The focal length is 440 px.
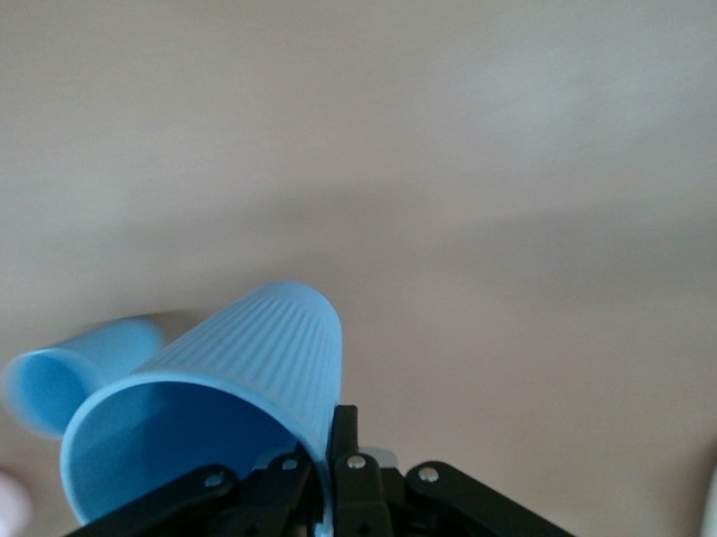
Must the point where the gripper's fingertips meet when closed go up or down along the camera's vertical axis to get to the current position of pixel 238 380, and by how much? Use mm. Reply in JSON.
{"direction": "up", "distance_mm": 30}

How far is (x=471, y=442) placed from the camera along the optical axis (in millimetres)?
449

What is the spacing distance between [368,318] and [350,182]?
0.132 m

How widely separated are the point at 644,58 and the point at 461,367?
0.304 meters

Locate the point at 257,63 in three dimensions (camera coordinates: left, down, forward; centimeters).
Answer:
(9.0, -18.0, 37.4)

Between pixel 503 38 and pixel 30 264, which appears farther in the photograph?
pixel 30 264

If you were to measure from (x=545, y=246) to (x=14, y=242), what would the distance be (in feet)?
1.745

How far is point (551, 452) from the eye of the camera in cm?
44.0

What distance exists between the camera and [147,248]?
1.426ft

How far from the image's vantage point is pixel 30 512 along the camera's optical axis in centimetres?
51.0

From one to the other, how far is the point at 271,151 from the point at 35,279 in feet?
0.983

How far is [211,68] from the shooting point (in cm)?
37.9

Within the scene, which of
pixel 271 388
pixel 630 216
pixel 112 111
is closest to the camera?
pixel 271 388

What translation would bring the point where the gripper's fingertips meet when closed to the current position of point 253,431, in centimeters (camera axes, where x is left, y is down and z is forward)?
(3.5, 0.9, 2.0)

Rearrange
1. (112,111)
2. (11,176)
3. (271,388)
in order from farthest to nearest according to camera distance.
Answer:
(11,176) → (112,111) → (271,388)

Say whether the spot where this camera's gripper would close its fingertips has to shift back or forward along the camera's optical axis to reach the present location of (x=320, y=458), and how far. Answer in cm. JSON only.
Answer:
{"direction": "back", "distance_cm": 4.2}

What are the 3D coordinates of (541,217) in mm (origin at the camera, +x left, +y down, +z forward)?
(-158, -46, 379)

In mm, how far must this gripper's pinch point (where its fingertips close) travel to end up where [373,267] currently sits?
256

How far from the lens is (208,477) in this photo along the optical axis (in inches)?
4.28

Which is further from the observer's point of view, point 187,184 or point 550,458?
point 550,458

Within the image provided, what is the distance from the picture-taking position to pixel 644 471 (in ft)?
1.419

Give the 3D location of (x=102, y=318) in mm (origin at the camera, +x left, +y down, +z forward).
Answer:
(279, 52, 464)

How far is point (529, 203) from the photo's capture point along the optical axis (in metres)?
0.377

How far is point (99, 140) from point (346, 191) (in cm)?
24.4

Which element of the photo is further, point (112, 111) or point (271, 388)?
point (112, 111)

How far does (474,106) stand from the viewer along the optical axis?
361 millimetres

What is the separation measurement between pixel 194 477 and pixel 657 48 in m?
0.417
